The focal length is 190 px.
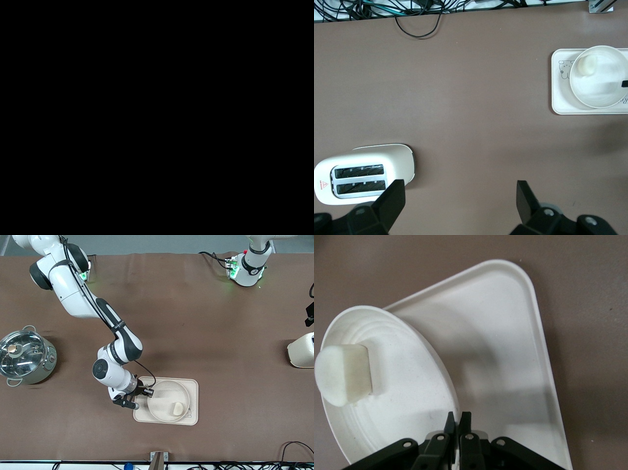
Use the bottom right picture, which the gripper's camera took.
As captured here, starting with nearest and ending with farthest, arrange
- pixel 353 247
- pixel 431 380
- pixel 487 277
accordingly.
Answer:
pixel 487 277 < pixel 431 380 < pixel 353 247

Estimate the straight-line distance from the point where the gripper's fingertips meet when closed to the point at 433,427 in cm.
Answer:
4.3

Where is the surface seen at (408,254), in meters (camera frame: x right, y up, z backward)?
(-0.067, 0.105, -0.199)

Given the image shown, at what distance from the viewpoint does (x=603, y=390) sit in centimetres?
13.6

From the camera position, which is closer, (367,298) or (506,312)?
(506,312)

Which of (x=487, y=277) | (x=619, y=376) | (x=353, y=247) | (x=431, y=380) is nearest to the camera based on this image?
(x=619, y=376)

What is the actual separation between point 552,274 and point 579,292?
24 millimetres

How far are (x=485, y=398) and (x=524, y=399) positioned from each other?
0.119ft

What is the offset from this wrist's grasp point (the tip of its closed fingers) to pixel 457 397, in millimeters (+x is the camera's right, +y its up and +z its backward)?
(-3, 16, -25)

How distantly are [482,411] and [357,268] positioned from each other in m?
0.23

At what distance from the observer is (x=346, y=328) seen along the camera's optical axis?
0.656 feet

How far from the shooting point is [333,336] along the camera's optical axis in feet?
0.67

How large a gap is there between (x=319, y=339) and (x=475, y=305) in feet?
0.92

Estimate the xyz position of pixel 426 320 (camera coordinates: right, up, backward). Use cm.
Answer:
(-4.7, 3.4, -19.5)

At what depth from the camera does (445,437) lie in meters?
0.12

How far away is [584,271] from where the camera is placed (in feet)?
0.44

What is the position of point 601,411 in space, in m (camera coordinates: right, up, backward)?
(0.095, -0.043, -0.138)

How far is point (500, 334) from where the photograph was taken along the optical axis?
0.532 feet

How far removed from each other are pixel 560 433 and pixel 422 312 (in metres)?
0.17

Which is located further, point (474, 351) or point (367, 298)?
point (367, 298)

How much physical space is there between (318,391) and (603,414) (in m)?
0.40

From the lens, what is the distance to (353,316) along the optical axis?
0.19 m

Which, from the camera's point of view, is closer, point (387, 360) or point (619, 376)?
point (619, 376)

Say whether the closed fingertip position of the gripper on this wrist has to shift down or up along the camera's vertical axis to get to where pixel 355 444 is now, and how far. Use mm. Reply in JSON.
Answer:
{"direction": "down", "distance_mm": 52}

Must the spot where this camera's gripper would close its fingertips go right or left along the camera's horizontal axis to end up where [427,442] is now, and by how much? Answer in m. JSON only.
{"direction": "left", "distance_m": 0.018}

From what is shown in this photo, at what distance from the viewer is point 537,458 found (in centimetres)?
9.5

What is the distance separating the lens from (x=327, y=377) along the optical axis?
0.19 m
